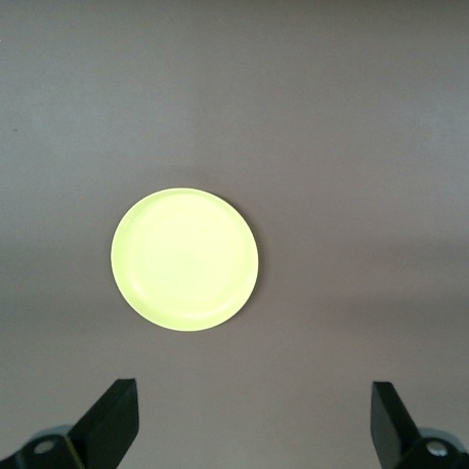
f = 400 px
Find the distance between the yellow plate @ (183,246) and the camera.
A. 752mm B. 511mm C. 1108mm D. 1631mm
B
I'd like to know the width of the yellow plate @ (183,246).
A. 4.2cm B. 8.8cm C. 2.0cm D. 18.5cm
D
